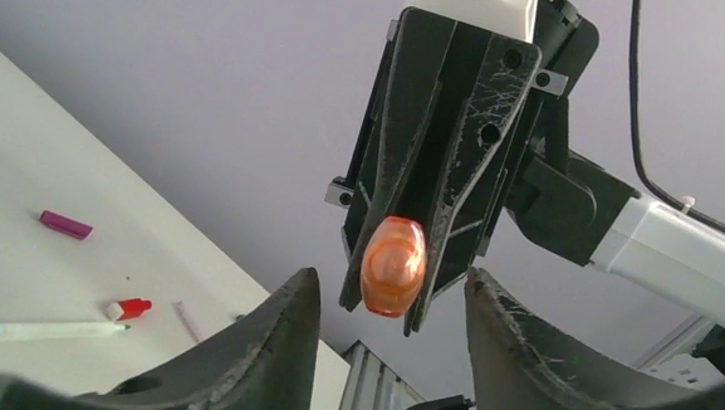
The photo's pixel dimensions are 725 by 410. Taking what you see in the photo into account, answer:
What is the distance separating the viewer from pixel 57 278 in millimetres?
447

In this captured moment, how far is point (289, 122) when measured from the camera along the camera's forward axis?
68.6 cm

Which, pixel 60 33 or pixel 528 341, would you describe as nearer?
pixel 528 341

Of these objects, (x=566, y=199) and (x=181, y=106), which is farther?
(x=181, y=106)

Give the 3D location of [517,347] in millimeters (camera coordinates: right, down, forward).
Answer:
(26, 24, 89)

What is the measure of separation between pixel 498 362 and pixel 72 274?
462mm

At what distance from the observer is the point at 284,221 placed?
0.713 meters

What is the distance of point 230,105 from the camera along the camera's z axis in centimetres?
68.8

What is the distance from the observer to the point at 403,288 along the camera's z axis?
0.110 m

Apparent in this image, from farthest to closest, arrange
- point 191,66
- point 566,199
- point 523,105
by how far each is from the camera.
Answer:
point 191,66
point 566,199
point 523,105

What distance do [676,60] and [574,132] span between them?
145 millimetres

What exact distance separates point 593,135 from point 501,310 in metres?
0.604

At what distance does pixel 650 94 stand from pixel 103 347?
634 millimetres

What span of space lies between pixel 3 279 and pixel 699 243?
1.588 feet

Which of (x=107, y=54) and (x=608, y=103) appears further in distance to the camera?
(x=107, y=54)

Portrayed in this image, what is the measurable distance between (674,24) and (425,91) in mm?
554

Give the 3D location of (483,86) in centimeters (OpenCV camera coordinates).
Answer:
(4.7, -4.6, 20.7)

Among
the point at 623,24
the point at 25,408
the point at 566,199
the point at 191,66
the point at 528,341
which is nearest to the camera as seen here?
the point at 25,408

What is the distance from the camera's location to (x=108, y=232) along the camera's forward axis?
21.20 inches

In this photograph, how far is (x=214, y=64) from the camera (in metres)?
0.680

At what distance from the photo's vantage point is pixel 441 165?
19.8cm

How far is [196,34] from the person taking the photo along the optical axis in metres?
0.674

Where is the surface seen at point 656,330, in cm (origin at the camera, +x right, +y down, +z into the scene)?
(39.6, 16.8, 69.5)
